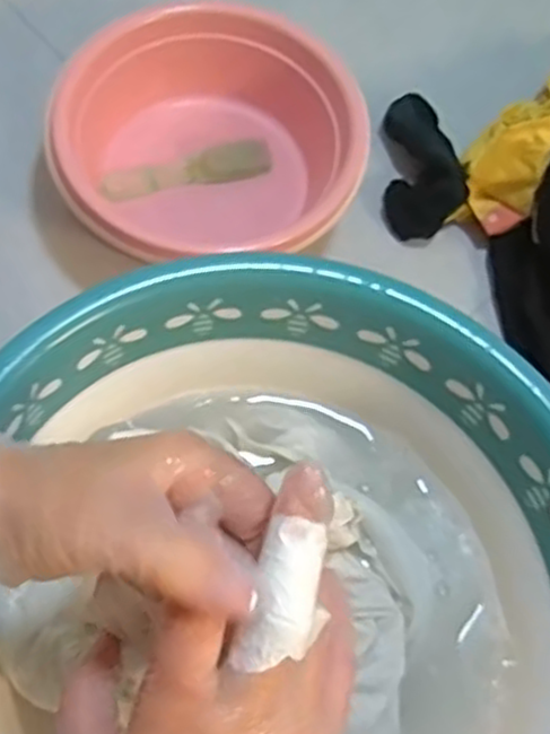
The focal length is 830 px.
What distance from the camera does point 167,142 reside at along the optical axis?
2.989ft

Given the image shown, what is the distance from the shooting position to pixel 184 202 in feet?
2.979

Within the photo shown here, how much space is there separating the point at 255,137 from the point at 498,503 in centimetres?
53.1

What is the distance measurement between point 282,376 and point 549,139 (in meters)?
0.486

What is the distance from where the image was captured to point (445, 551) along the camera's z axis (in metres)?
0.517

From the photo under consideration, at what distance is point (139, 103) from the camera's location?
885mm

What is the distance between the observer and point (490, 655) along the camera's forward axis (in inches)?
19.40

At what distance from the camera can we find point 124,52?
2.778 ft

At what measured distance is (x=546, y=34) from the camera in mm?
1148

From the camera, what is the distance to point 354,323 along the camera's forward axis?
0.491 metres

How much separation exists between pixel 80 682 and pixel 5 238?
68.5 centimetres

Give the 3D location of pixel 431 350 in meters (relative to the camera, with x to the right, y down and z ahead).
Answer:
(0.086, -0.009, 0.484)

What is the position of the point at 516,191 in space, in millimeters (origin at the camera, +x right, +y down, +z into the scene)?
(249, -186, 920)

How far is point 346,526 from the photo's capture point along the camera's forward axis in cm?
49.7

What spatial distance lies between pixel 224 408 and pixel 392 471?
0.113 meters

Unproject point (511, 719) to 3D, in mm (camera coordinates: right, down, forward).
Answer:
(126, 195, 477)
